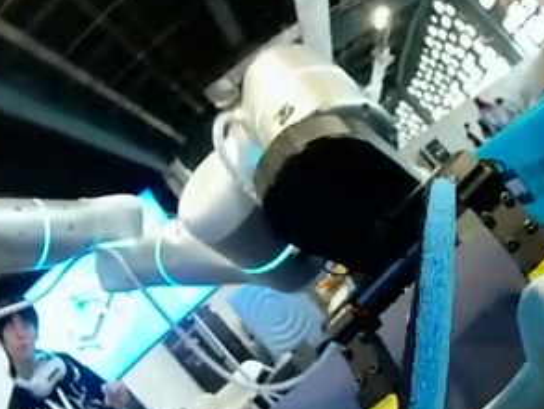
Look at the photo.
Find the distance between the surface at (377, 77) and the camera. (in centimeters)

809.3 cm

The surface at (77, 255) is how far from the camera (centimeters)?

57.4 cm

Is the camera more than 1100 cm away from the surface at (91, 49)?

no

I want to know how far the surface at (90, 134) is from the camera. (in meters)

5.344 m

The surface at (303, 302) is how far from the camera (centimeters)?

326.0 cm

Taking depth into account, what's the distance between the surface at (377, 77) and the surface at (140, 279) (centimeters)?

840.4 cm

